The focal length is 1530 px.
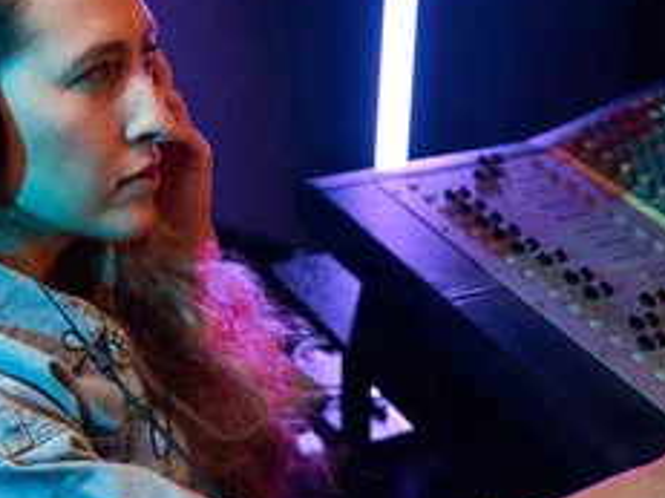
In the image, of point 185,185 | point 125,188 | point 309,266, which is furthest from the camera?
point 309,266

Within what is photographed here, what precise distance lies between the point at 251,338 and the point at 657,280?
1.19 ft

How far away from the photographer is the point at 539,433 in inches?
47.2

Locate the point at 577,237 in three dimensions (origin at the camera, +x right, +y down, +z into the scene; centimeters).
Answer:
(23, -1, 143)

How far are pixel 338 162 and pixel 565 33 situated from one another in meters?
0.44

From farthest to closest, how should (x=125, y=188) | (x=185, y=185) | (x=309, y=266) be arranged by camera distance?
(x=309, y=266), (x=185, y=185), (x=125, y=188)

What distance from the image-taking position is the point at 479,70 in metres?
2.27

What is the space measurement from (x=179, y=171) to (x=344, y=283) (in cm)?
65

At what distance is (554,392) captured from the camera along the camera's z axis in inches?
47.0

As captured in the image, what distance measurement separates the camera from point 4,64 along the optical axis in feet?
3.33

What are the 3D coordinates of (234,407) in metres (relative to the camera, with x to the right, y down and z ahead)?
(-0.08, 0.13, 1.25)

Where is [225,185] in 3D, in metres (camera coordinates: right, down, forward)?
(-0.17, -0.10, 2.42)

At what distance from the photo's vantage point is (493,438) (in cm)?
142

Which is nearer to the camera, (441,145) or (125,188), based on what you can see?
(125,188)

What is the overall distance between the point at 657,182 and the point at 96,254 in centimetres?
57

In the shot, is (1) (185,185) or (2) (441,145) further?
(2) (441,145)

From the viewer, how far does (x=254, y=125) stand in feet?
7.84

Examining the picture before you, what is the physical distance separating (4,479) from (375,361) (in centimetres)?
84

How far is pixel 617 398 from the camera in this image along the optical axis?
1.18 m

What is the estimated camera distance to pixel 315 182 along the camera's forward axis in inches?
61.9

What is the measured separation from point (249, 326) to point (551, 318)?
27 cm

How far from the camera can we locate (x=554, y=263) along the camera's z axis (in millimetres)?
1381

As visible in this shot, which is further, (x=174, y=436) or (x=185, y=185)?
(x=185, y=185)
